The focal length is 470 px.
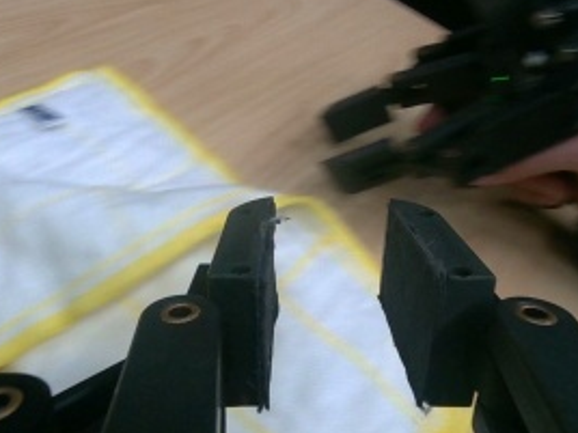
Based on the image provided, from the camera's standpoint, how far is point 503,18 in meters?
0.205

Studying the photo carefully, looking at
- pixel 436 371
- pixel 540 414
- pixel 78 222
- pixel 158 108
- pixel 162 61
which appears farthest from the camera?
pixel 162 61

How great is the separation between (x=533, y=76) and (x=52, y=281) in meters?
0.219

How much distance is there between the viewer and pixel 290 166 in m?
0.278

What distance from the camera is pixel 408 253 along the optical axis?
0.299 ft

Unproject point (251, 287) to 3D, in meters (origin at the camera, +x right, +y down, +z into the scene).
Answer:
(-0.006, 0.011, 0.075)

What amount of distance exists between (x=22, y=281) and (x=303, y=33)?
291 mm

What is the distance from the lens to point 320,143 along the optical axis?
0.299 meters

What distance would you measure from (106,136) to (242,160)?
0.075m

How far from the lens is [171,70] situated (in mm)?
306

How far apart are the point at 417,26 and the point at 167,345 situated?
452 mm

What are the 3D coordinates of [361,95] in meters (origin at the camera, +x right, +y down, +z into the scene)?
(0.042, -0.070, 0.273)

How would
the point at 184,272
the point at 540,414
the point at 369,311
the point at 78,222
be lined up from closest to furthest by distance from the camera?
the point at 540,414 < the point at 78,222 < the point at 184,272 < the point at 369,311

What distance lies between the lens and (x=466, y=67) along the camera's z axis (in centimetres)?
24.6

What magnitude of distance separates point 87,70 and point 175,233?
156 mm

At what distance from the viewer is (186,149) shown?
262mm

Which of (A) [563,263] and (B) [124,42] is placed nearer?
(A) [563,263]

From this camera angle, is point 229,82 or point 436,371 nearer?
point 436,371

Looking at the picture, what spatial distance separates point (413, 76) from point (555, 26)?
0.258 feet

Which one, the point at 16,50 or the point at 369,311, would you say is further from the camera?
the point at 16,50

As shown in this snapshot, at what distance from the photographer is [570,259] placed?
290 mm

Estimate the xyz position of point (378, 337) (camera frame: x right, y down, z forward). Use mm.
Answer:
(42, 56, 217)

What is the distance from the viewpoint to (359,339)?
21.4cm
